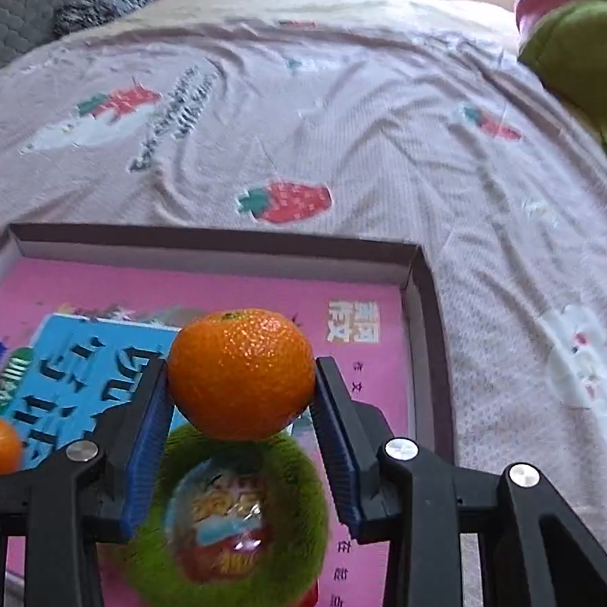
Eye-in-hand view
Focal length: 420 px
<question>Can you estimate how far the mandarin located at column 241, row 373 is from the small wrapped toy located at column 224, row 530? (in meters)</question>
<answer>0.062</answer>
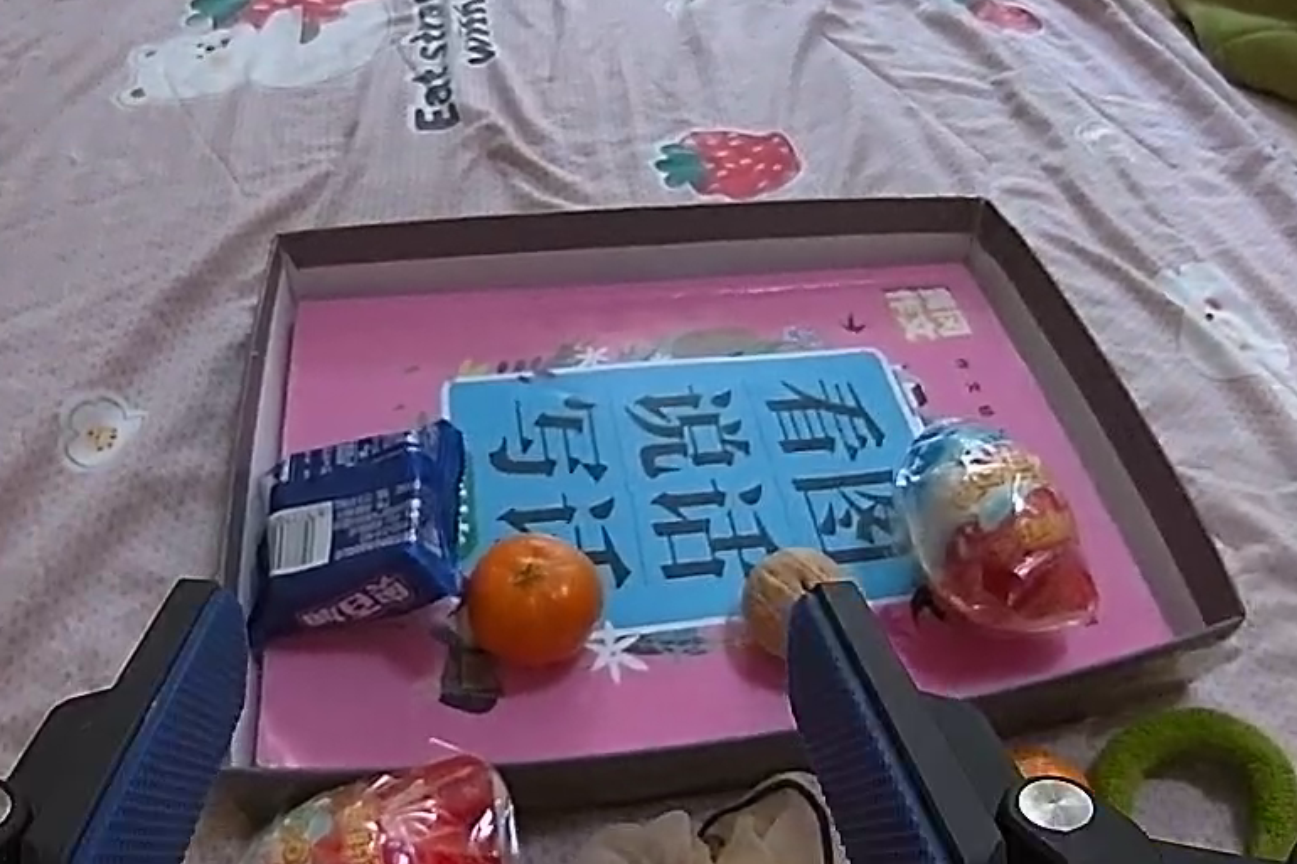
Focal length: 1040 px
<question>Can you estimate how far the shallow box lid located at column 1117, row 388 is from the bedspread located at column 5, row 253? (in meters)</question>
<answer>0.471</answer>
